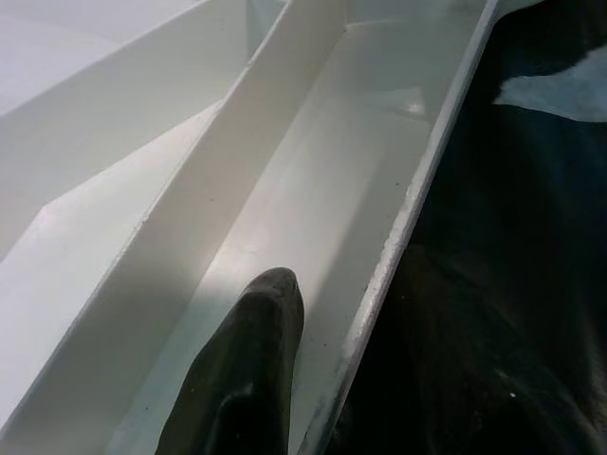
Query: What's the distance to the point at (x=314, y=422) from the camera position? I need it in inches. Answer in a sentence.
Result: The range from the camera to the point at (x=314, y=422) is 2.9 inches.
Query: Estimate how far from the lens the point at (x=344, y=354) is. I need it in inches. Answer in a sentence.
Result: The point at (x=344, y=354) has a depth from the camera of 3.1 inches.
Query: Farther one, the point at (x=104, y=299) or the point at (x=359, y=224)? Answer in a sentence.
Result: Of the point at (x=104, y=299) and the point at (x=359, y=224), the camera is farther from the point at (x=359, y=224).
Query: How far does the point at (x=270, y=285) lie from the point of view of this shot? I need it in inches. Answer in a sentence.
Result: From where the picture was taken, the point at (x=270, y=285) is about 3.1 inches away.
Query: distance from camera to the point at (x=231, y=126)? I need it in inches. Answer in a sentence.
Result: The camera sees the point at (x=231, y=126) at a depth of 5.3 inches.
